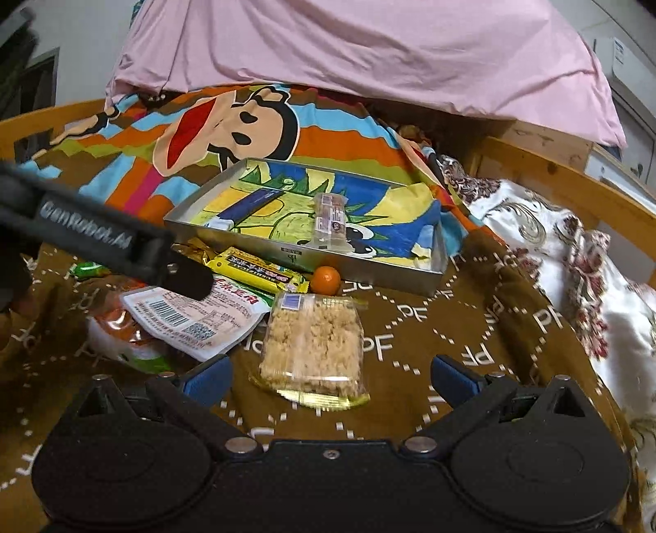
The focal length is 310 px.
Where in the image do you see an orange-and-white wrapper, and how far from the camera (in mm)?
(119,332), 202 mm

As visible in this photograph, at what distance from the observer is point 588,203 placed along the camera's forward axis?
35.7 centimetres

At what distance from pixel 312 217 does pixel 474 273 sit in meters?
0.247

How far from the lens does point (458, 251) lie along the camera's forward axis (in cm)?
38.5

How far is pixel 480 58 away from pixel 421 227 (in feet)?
1.793

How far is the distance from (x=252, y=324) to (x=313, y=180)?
0.365 m

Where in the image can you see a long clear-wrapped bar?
(328, 219)

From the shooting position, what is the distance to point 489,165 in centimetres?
68.9

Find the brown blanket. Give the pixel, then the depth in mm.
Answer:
[472,336], 278 mm

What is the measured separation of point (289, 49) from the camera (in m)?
0.662

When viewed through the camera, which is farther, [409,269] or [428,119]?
[428,119]

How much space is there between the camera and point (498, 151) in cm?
63.2

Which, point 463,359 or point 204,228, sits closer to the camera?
point 463,359

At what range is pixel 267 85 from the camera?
66.4 cm

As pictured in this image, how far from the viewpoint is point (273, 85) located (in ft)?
2.185

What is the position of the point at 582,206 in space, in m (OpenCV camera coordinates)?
(0.418, -0.128, 0.372)

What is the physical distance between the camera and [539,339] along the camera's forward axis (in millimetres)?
220

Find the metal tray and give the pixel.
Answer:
[435,263]

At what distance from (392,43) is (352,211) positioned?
509 mm

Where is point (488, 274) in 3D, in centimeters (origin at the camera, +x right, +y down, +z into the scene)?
(18.5, -1.0, 33.0)

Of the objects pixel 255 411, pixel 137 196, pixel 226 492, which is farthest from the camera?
pixel 137 196
